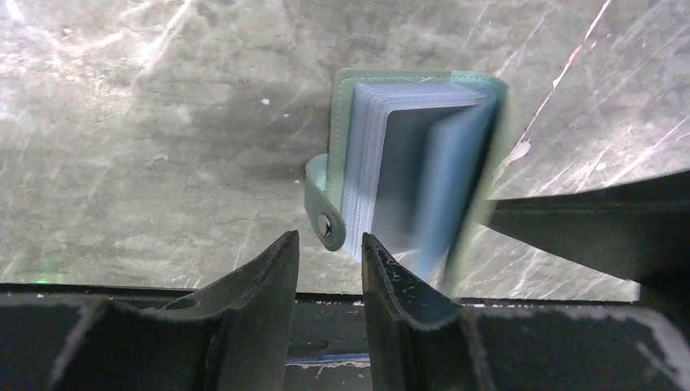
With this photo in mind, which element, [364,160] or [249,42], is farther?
[364,160]

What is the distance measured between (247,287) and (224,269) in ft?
0.40

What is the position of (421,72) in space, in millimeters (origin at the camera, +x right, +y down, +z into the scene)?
(37, -59, 166)

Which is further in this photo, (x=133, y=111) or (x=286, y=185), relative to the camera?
(x=286, y=185)

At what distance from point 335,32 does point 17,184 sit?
0.15 m

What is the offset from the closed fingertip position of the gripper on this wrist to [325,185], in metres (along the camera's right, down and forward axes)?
(-0.004, -0.024, 0.034)

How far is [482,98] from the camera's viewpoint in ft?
0.56

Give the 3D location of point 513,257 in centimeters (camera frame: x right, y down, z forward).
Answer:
(13.5, 4.7, 27.7)

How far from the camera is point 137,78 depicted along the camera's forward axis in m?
0.13

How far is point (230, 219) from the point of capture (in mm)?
183

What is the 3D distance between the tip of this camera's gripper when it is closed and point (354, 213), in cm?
3.8

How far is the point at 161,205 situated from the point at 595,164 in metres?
0.27

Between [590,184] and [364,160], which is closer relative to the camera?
[364,160]

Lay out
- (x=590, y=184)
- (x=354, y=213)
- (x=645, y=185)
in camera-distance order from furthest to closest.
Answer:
(x=590, y=184) → (x=354, y=213) → (x=645, y=185)

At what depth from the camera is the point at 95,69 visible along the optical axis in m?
0.13

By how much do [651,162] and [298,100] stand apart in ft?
0.89

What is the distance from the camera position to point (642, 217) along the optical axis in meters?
0.12

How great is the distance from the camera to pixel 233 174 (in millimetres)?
169

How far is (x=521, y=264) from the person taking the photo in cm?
28.7

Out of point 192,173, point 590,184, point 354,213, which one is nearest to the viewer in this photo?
point 192,173

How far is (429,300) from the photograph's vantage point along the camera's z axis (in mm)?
78

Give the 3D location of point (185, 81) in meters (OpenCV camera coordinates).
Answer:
(-0.064, -0.047, 0.140)

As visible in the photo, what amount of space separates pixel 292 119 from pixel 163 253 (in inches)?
3.88

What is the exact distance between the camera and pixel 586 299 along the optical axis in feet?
1.19

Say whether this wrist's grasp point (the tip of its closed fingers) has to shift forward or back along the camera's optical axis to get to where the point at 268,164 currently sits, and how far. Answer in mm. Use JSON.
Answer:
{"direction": "forward", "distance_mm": 22}

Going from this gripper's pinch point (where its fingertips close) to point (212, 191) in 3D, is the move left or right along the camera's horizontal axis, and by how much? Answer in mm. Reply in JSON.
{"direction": "left", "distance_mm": 58}

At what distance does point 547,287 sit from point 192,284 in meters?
0.30
